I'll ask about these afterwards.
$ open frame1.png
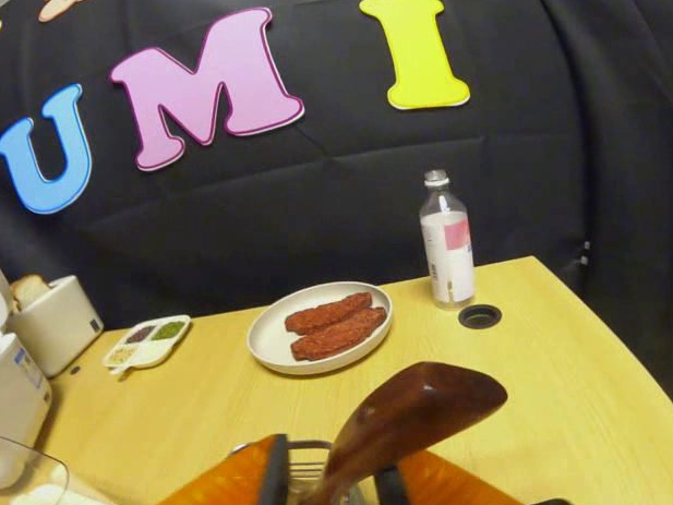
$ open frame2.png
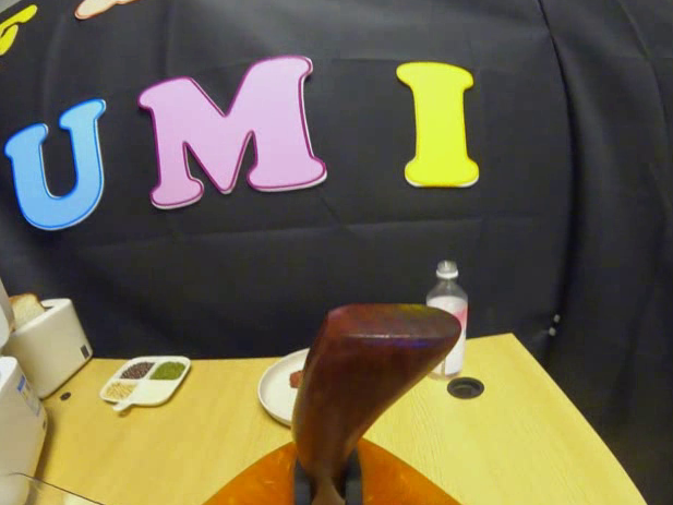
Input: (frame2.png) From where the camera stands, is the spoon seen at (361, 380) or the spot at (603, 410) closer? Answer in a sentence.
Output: I'd say the spoon seen at (361, 380).
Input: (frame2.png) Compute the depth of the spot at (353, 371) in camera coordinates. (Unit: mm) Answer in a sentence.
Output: I'd say 79 mm.
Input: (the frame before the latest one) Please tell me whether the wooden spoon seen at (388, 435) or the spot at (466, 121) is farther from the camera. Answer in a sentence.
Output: The spot at (466, 121) is more distant.
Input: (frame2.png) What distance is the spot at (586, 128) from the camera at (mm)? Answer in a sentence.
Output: The depth is 616 mm.
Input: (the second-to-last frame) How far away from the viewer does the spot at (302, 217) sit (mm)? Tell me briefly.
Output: Depth: 674 mm.
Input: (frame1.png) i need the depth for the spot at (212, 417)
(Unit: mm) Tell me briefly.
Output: Estimated at 341 mm.
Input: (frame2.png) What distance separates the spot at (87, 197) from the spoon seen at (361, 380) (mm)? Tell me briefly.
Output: ~835 mm
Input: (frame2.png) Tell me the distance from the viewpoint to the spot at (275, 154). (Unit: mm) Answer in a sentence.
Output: The depth is 661 mm.
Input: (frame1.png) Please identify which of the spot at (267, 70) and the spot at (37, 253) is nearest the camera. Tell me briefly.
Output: The spot at (267, 70), it seems.
